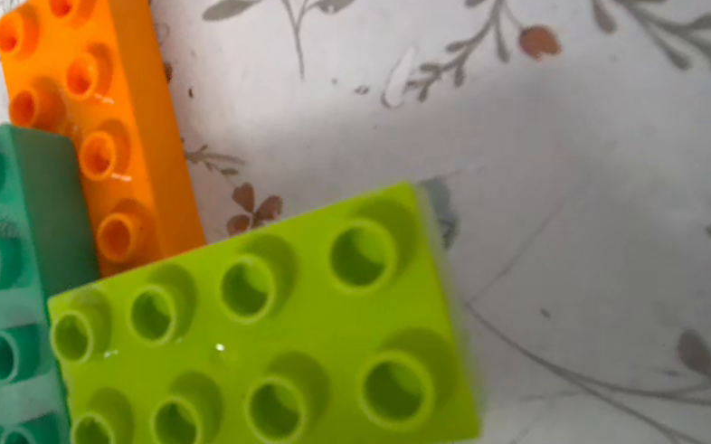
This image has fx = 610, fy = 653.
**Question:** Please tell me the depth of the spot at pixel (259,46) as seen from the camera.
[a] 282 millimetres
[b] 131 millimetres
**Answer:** b

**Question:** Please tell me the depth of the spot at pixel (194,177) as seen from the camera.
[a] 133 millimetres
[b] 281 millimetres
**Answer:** a

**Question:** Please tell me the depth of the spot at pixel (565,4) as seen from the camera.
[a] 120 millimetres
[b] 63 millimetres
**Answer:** a

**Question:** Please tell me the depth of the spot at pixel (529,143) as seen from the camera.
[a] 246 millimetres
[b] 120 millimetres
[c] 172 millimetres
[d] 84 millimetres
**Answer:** b

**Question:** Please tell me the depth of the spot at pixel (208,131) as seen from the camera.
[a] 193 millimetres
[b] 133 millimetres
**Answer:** b

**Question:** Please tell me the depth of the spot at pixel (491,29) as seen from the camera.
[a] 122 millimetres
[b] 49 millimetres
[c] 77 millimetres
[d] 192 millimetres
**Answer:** a

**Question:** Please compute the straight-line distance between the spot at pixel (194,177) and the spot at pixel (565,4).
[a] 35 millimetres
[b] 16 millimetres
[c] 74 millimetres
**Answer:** c

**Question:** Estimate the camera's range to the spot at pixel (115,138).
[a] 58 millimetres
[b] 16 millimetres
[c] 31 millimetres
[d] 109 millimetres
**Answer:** d

